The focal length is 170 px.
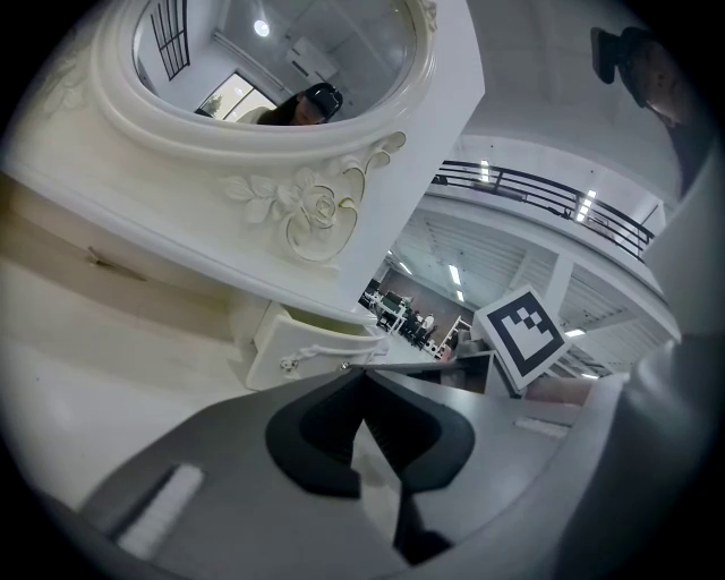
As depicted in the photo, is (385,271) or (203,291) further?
(385,271)

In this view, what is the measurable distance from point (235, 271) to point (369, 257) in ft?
1.178

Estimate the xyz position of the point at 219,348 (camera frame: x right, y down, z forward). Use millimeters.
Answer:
(-146, 61, 139)

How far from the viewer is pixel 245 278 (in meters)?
0.112

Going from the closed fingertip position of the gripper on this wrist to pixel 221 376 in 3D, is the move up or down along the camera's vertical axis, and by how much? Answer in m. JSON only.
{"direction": "down", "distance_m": 0.025}

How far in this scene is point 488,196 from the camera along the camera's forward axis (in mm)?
1910

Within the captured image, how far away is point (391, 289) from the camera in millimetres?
5233

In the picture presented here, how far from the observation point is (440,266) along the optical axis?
431.4cm

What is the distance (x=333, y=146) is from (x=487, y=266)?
156.95 inches

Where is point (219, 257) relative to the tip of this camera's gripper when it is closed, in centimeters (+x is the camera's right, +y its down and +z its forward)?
(-11.1, -7.5, -0.9)

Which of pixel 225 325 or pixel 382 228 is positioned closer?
pixel 225 325

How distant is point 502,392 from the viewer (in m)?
0.086

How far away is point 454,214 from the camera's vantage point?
2.260 metres

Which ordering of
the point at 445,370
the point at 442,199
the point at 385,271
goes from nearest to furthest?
the point at 445,370 → the point at 442,199 → the point at 385,271

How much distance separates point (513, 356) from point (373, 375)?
0.099 m

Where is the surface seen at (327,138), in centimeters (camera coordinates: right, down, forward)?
(-4.8, -20.8, 19.1)

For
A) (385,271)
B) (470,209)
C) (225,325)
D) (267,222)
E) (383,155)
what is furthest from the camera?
(385,271)

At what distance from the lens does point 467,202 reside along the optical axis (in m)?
2.150

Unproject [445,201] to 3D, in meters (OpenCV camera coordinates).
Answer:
(1.309, -1.378, 2.372)

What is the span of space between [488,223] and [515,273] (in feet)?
4.825

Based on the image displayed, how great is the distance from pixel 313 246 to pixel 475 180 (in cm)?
332.1

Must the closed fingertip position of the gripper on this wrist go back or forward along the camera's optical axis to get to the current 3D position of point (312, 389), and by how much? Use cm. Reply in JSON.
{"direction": "back", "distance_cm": 3.5}

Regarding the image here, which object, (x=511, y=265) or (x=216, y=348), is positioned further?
(x=511, y=265)

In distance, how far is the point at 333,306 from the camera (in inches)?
7.14

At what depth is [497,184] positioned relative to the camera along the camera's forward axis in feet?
6.818

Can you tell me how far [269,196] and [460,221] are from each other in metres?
2.838

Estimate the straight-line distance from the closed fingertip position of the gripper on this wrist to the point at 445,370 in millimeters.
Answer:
60
